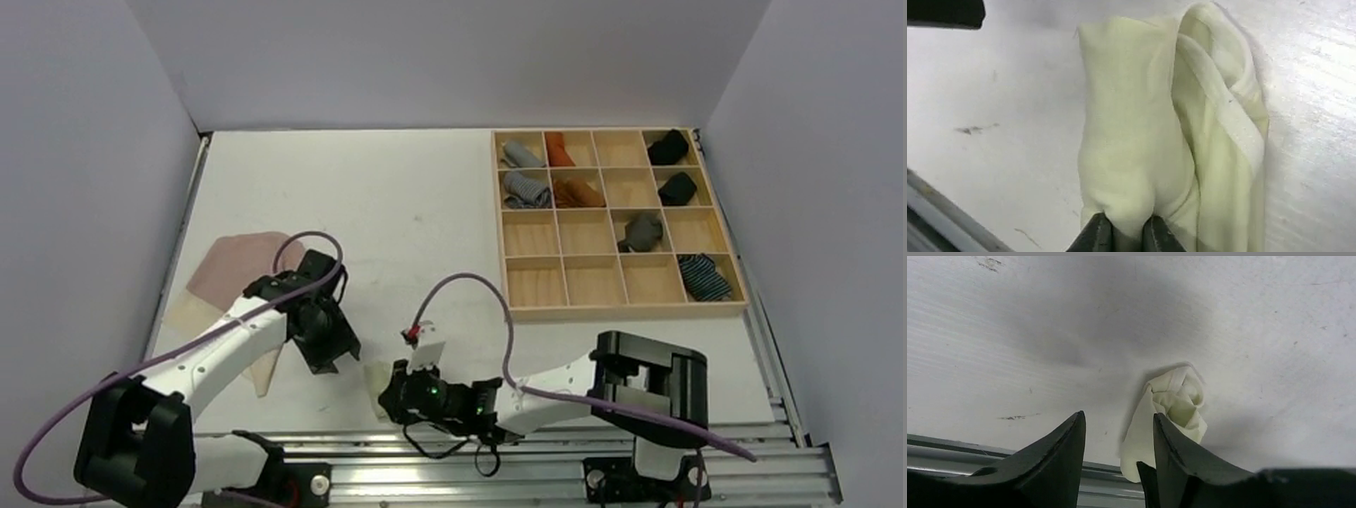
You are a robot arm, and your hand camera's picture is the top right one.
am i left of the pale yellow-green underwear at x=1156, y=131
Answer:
yes
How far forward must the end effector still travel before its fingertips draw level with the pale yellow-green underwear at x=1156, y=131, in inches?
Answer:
0.4 inches
